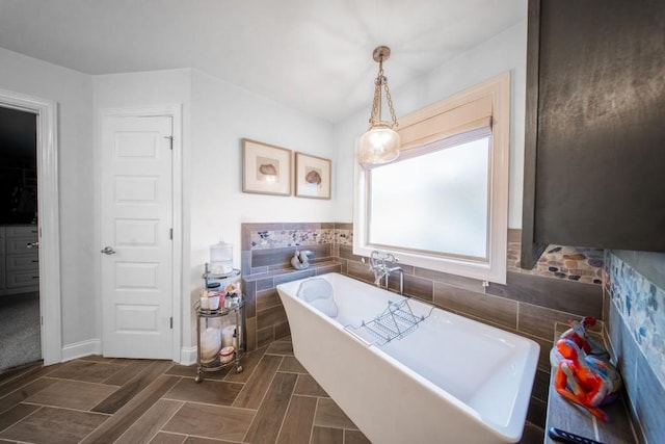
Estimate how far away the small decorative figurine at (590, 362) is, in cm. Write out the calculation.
Opposite edges: (564, 331), (604, 420)
Real span ~ 36.0 cm
Span in pixels = sqrt((604 - 564)**2 + (420 - 331)**2) = 98 px
Focal length ~ 210 px
Depth = focal length * real span / span in pixels = 210 * 36.0 / 98 = 77.1 cm
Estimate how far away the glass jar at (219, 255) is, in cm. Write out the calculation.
Opposite edges: (221, 240), (221, 274)
Real span ~ 31.5 cm
Span in pixels = 274 - 240 = 34 px
Depth = focal length * real span / span in pixels = 210 * 31.5 / 34 = 194.6 cm
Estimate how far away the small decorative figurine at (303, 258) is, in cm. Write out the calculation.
Opposite edges: (291, 259), (309, 259)
Real span ~ 20.8 cm
Span in pixels = 309 - 291 = 18 px
Depth = focal length * real span / span in pixels = 210 * 20.8 / 18 = 242.7 cm
